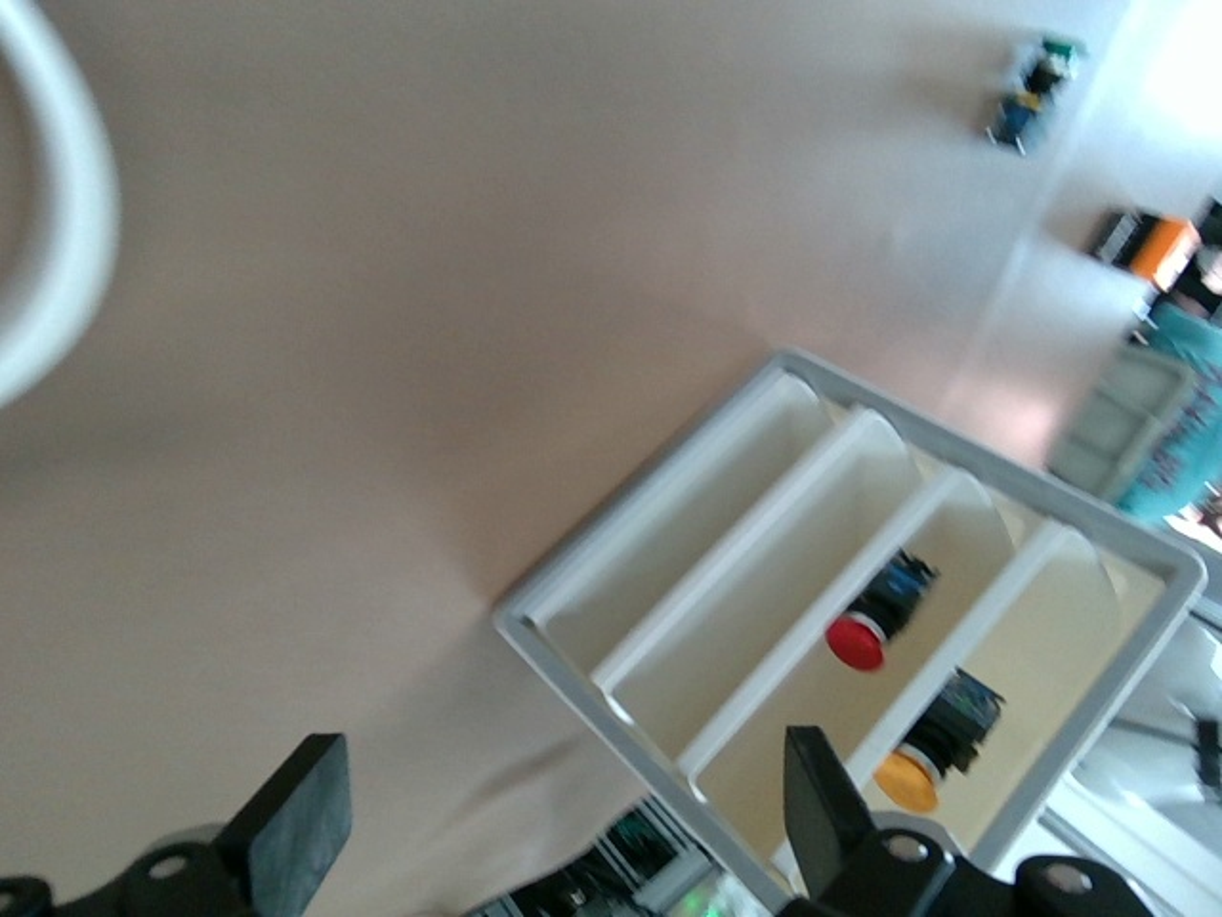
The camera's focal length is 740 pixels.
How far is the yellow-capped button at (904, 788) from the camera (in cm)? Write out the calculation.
True span ≈ 2.7 cm
Edge pixels: (892, 801), (925, 768)
Span in the image = √((925 − 892)² + (801 − 768)²) = 47 px
Distance = focal length × true span ÷ span in the image = 740 × 2.7 ÷ 47 = 42.5 cm
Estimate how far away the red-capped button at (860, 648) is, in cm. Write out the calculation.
True span ≈ 3.6 cm
Edge pixels: (833, 625), (881, 666)
Span in the image = √((881 − 833)² + (666 − 625)²) = 63 px
Distance = focal length × true span ÷ span in the image = 740 × 3.6 ÷ 63 = 42.3 cm
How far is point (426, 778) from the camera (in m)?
0.537
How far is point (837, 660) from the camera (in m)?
0.446
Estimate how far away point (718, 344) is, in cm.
49.0
